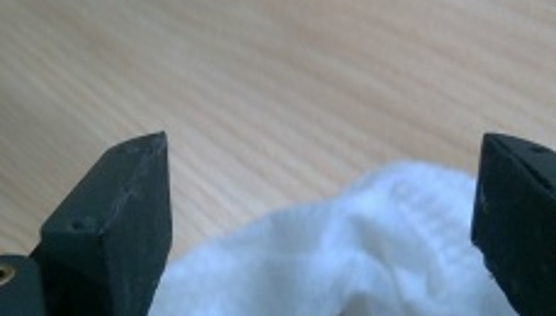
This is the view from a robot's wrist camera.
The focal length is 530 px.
proximity winner the wipe at (x=338, y=295) vs point (x=125, y=215):
point (x=125, y=215)
point (x=528, y=164) distance from viewpoint:
8 centimeters
point (x=418, y=59) z distance from camera:
19 centimeters
straight-line distance the wipe at (x=338, y=295) to point (x=404, y=166):
5 centimeters
point (x=387, y=210) depth from viewpoint:
14 centimeters
sensor-to-point (x=227, y=309) distance:
13 centimeters
